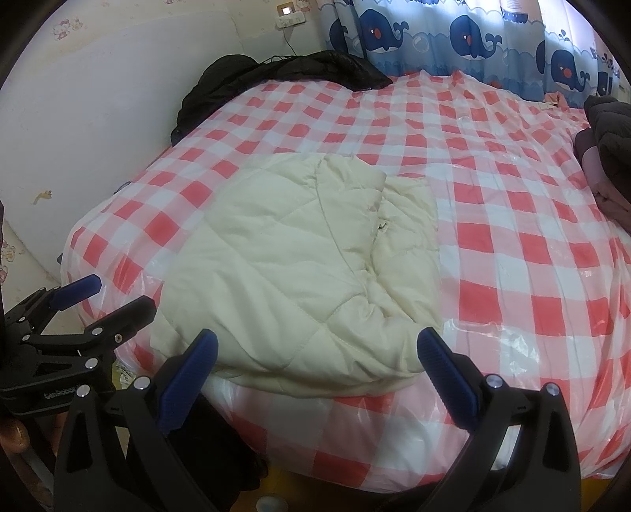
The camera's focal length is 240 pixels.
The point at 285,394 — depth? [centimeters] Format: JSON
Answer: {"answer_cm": 21.1}
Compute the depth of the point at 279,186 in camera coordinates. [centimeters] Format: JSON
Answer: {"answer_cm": 24.2}
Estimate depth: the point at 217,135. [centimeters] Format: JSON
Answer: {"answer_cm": 58.1}
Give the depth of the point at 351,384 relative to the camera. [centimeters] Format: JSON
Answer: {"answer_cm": 15.5}
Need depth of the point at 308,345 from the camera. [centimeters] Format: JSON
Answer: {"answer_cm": 15.1}
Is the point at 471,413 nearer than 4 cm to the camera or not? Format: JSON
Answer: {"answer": false}
